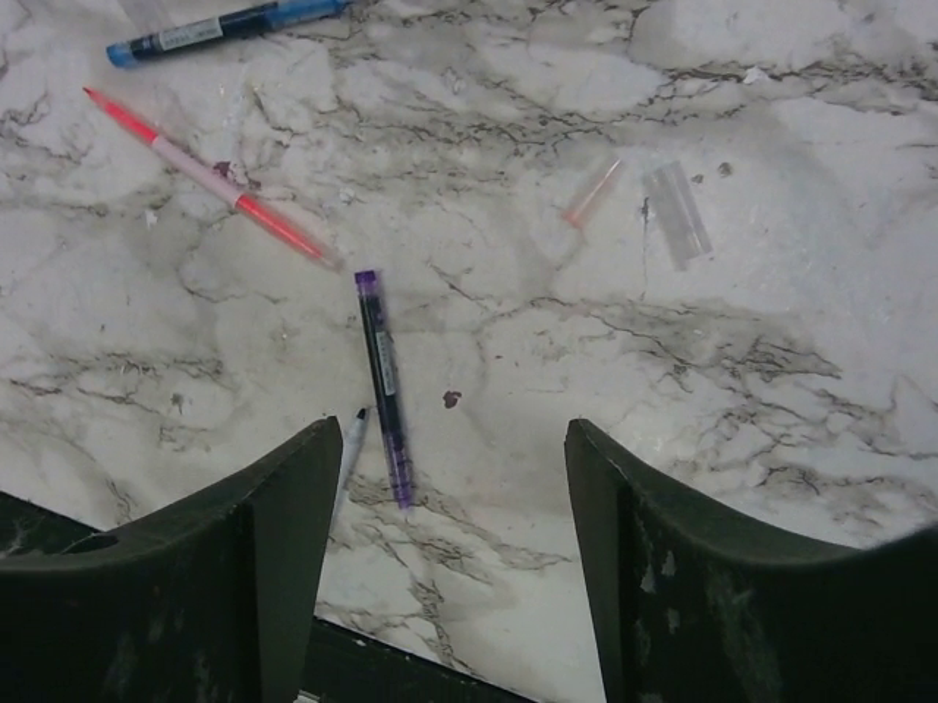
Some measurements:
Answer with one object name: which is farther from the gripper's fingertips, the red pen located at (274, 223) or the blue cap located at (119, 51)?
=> the blue cap
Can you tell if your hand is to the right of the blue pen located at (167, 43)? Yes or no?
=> yes
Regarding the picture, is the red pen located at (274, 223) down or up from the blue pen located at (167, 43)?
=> down
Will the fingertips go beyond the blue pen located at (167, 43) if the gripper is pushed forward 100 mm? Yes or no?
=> no
